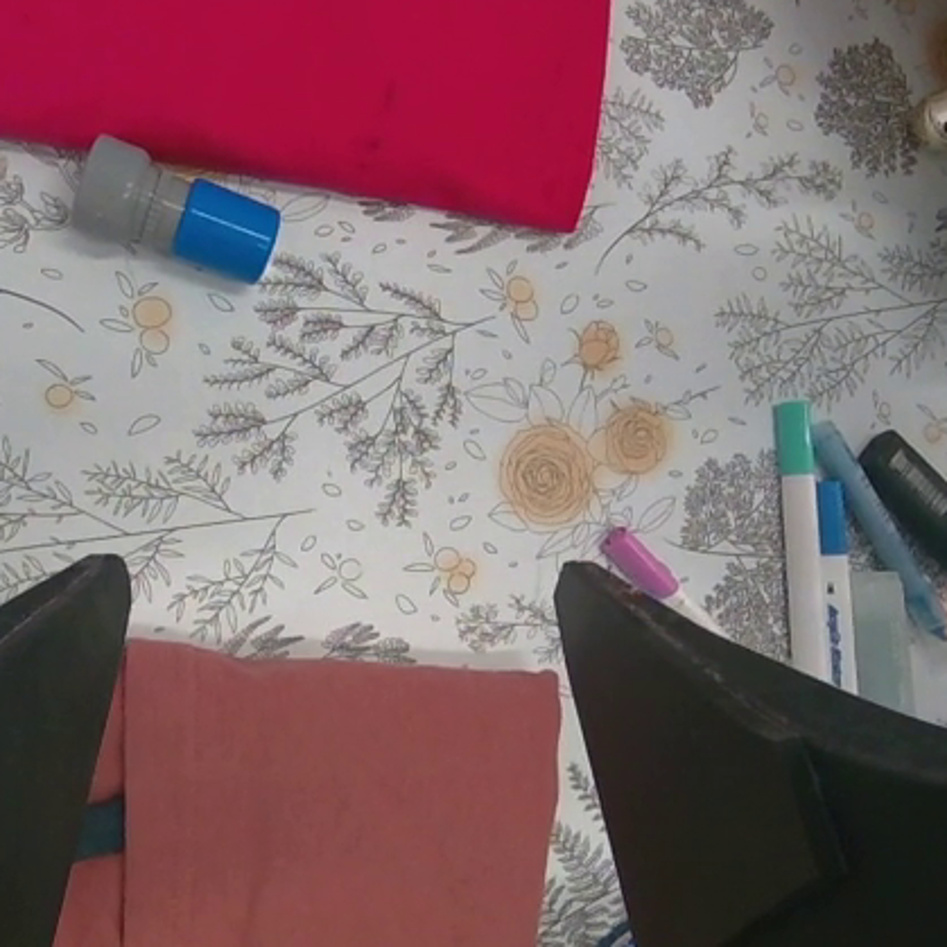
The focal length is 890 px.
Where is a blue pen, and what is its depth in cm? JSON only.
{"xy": [835, 457], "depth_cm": 36.0}
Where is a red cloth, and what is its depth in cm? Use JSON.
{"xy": [419, 62], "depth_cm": 31.9}
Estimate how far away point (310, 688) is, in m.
0.29
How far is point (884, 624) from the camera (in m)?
0.35
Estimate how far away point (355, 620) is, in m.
0.32
